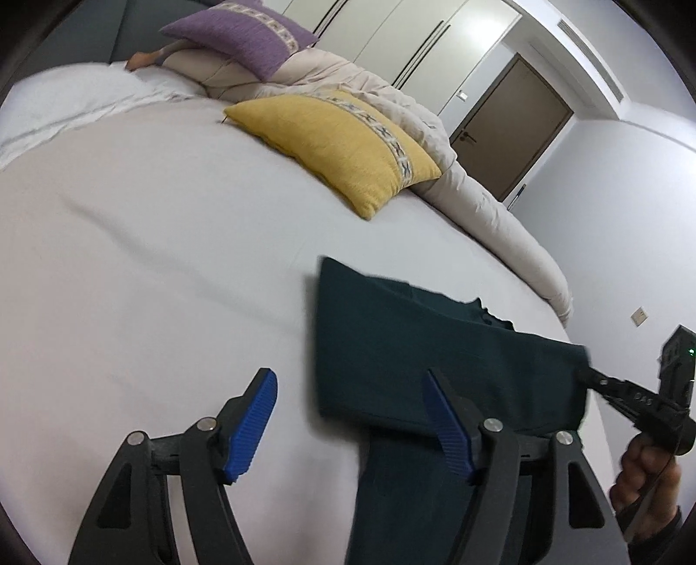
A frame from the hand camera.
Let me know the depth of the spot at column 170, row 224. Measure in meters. 0.210 m.
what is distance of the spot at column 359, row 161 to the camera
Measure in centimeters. 43.5 cm.
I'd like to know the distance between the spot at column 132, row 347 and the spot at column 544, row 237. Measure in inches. 97.7 in.
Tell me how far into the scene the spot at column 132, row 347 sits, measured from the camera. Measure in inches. 5.1 in.
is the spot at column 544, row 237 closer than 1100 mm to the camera No.
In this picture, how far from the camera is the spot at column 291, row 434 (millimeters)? 152 mm.
